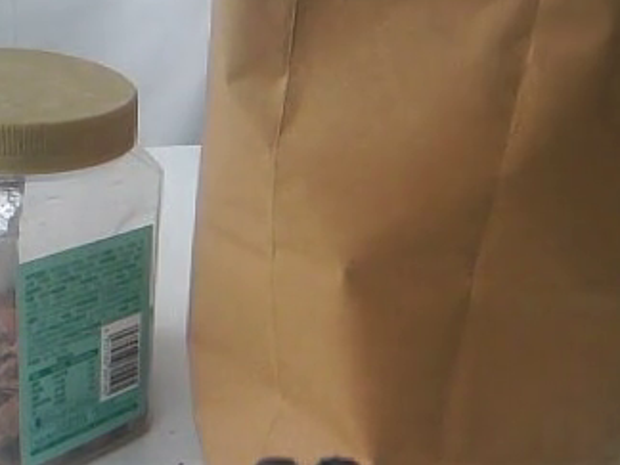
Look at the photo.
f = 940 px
Tell me how far into the scene pixel (x=194, y=381) sits, measured from the camera. A rough figure will do. Answer in a sentence.

The camera is separated from pixel (x=194, y=381) by 38 cm.

Between pixel (x=546, y=165) and the jar at (x=18, y=272), what's the distance? A rough figure will do. Answer in a sentence.

A straight line from pixel (x=546, y=165) to the jar at (x=18, y=272) would be 19 cm long.

Compare the jar at (x=18, y=272) with pixel (x=102, y=458): which one is closer to the camera? Answer in a sentence.

Between the jar at (x=18, y=272) and pixel (x=102, y=458), the lens is nearest to the jar at (x=18, y=272).

How far off is pixel (x=322, y=113) from whoever took this picture? A rough figure will do. Answer in a sentence.

Relative to the camera, pixel (x=322, y=113) sits at a depth of 29 cm.

distance from camera to pixel (x=410, y=305)? A rough figure will do. Answer in a sentence.

In camera coordinates, pixel (x=410, y=305) has a depth of 31 cm.

distance from camera to pixel (x=22, y=146)? A rough figure will do. Answer in a sentence.

Pixel (x=22, y=146) has a depth from the camera of 33 cm.

Please report the distance between the lens and pixel (x=546, y=165). A rough figure will do. Answer in a sentence.

Judging by eye, pixel (x=546, y=165) is 29 cm from the camera.

